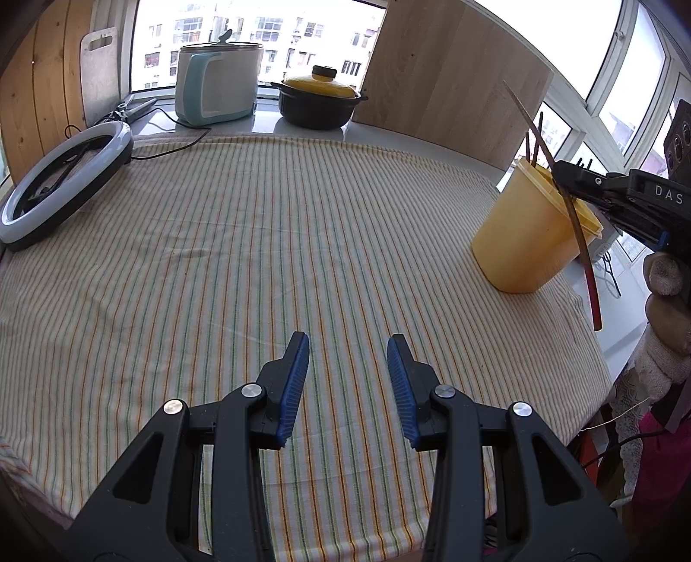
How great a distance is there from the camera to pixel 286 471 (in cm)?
12.4

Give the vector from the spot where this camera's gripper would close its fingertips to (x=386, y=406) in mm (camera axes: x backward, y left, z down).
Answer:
(-40, -29, 60)

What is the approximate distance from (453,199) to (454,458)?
0.430 meters

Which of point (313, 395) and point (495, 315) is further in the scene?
point (495, 315)

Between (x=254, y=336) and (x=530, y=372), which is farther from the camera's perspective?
(x=530, y=372)

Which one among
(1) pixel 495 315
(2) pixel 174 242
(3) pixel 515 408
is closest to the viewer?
(3) pixel 515 408

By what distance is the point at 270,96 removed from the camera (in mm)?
521

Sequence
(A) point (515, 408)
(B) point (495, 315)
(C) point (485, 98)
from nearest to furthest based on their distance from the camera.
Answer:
1. (A) point (515, 408)
2. (B) point (495, 315)
3. (C) point (485, 98)

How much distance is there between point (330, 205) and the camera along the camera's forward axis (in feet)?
0.977

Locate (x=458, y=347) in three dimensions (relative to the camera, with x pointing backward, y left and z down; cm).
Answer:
(-22.0, -10.1, 6.7)

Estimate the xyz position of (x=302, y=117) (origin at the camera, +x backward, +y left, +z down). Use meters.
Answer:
(-0.431, 0.081, -0.287)

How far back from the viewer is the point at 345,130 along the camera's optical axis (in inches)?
19.43

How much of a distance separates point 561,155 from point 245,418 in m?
1.327

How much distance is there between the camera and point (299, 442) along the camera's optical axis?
0.456 feet

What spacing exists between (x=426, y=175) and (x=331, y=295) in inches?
13.10

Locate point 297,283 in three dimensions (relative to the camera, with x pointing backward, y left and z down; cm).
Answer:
(-21.8, 4.1, 0.9)

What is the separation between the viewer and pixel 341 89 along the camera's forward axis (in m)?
0.415

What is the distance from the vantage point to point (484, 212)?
42.6 centimetres

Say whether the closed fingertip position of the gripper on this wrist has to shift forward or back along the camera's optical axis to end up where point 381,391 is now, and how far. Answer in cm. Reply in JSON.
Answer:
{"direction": "forward", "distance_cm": 4.6}

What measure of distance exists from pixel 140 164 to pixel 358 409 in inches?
15.05

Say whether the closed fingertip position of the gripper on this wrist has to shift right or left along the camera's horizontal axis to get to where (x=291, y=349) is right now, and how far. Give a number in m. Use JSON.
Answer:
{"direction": "left", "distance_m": 0.022}

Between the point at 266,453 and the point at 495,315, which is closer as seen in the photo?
the point at 266,453

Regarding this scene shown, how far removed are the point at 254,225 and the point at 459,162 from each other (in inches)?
21.64

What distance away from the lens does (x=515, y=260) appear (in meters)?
0.256

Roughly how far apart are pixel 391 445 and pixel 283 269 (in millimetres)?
163

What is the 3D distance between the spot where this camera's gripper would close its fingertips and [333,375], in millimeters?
59

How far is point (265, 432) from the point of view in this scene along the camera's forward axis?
0.064 meters
